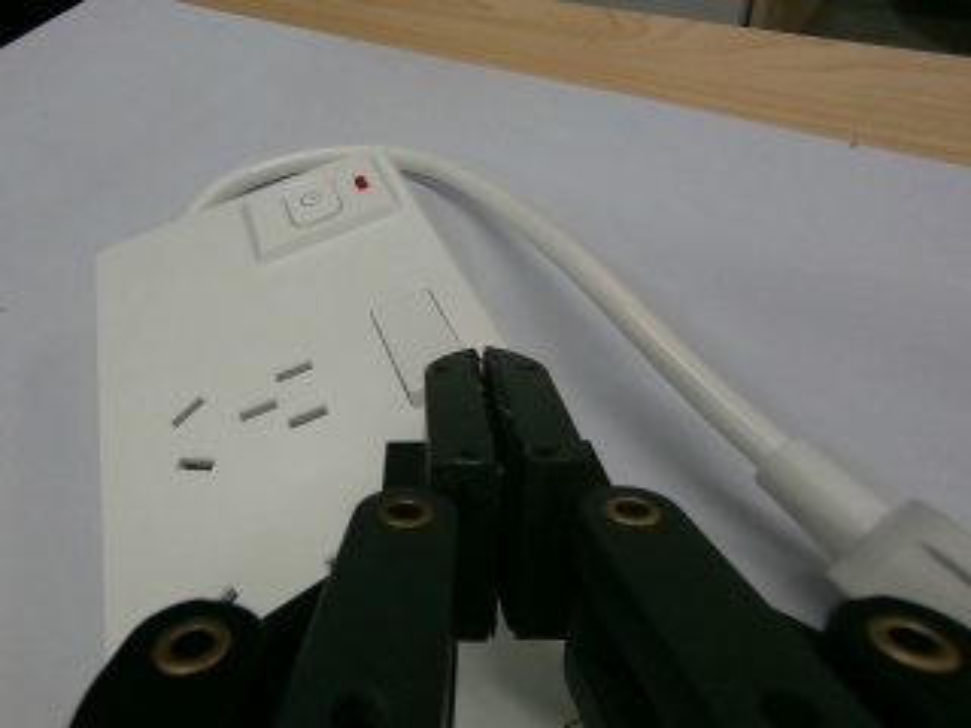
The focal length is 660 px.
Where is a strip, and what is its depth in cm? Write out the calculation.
Pixel: (235, 365)
Endpoints: (100, 462), (486, 316)
Apparent size = sqrt((486 - 100)^2 + (462 - 316)^2) = 413 px
True size ≈ 8.3 cm
Distance from the camera = focal length * true size / apparent size = 660 * 8.3 / 413 = 13.3 cm
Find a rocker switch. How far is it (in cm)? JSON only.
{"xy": [304, 210], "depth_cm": 16.7}
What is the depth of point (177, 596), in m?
0.109
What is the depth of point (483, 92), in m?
0.240
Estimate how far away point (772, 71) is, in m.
0.252
